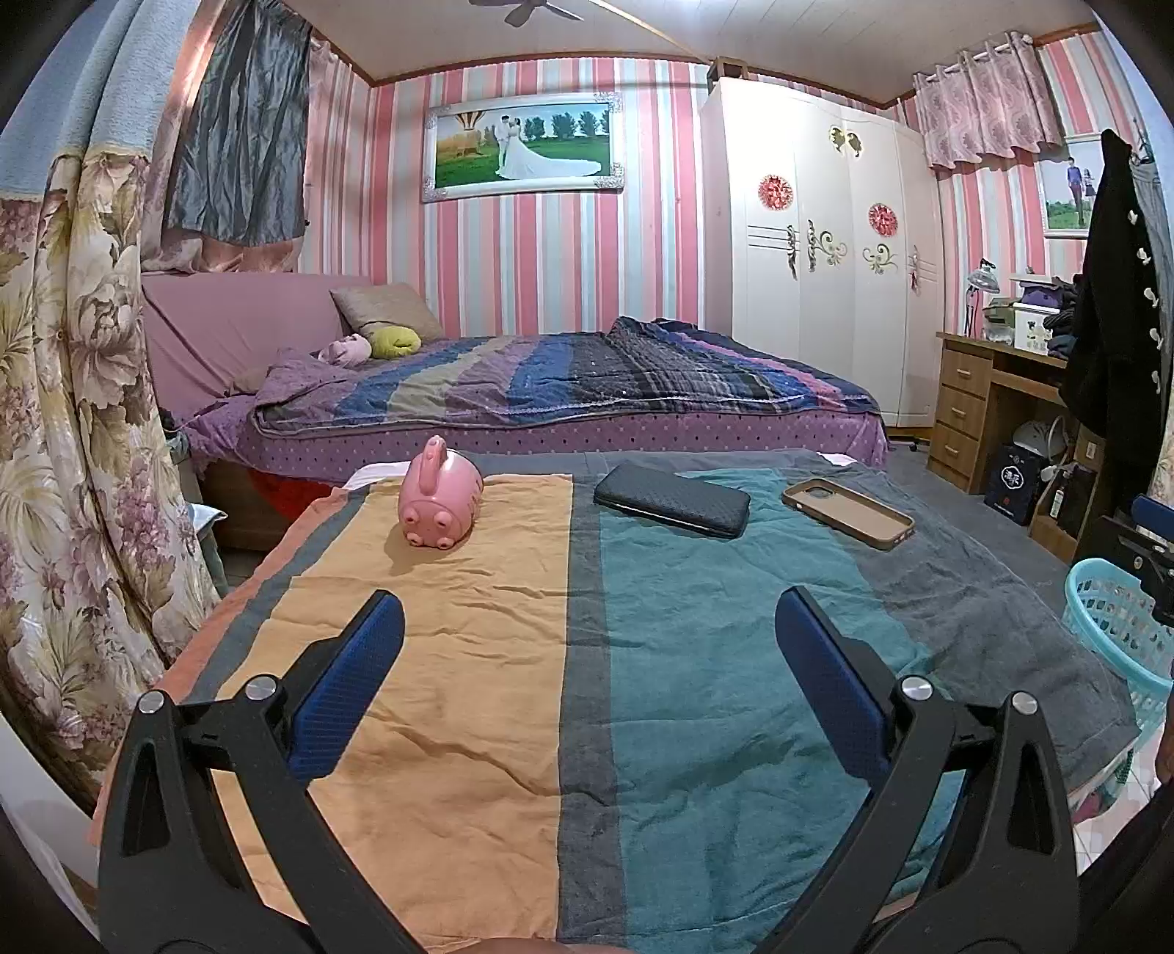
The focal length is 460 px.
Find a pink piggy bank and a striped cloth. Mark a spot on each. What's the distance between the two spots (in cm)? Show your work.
Pink piggy bank: at (441, 503), depth: about 37.5 cm
Striped cloth: at (456, 661), depth: about 25.6 cm
Offset across the image: about 10.0 cm
Depth offset = 37.5 - 25.6 = 11.9 cm
Distance = sqrt(offset across the image^2 + depth offset^2) = sqrt(10.0^2 + 11.9^2) = 15.5 cm
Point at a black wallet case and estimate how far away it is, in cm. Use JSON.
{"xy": [672, 500], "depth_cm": 44.4}
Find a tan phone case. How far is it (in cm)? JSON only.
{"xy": [848, 512], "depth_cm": 42.4}
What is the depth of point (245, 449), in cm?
101.1
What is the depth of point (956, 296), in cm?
203.5
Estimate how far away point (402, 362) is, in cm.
159.1
